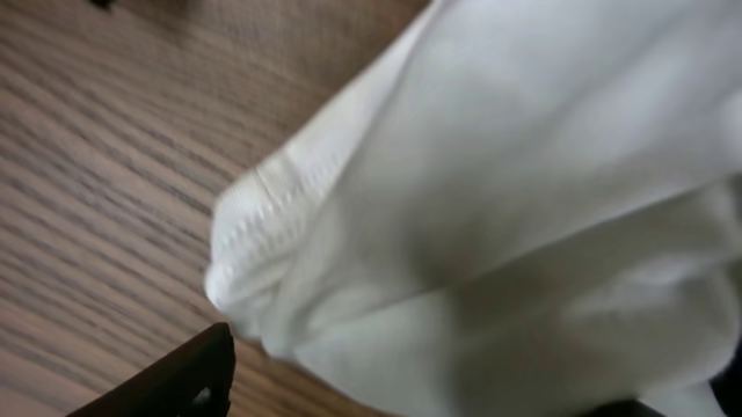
Counting only the direction the gripper points, the stitched sleeve hem located at (261, 214) is ahead of the jaw tips by 15 mm.
Taken left-right from the claw, the stitched sleeve hem located at (261, 214) is located 27 mm left.
In the gripper frame, the vertical correction needed to align with the stitched sleeve hem located at (261, 214) is 29 mm up.
